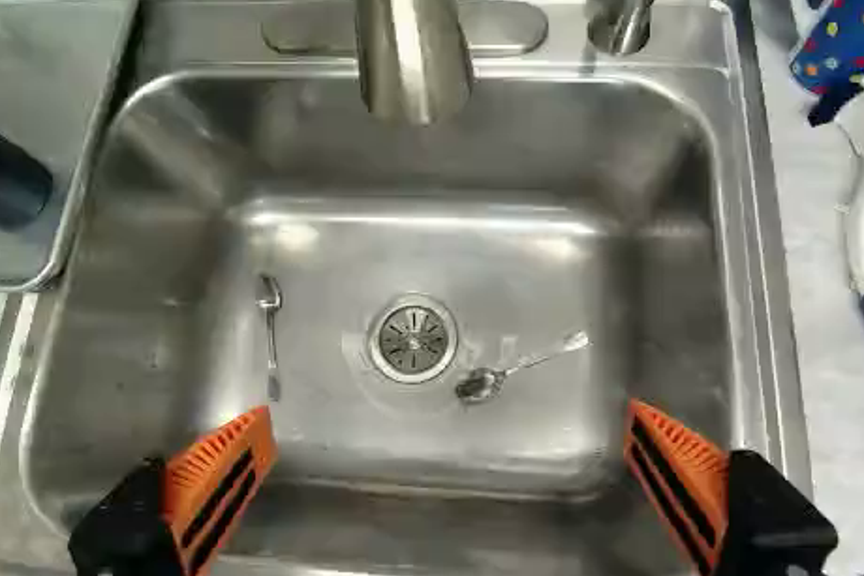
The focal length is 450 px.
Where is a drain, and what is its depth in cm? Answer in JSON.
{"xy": [412, 340], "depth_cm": 57.6}
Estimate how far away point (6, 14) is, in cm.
44.3
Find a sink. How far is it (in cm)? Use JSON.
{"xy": [138, 349], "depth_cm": 43.9}
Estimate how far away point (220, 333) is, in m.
0.55
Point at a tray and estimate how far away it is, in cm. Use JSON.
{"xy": [10, 15], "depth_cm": 44.2}
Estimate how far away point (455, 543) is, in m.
0.35
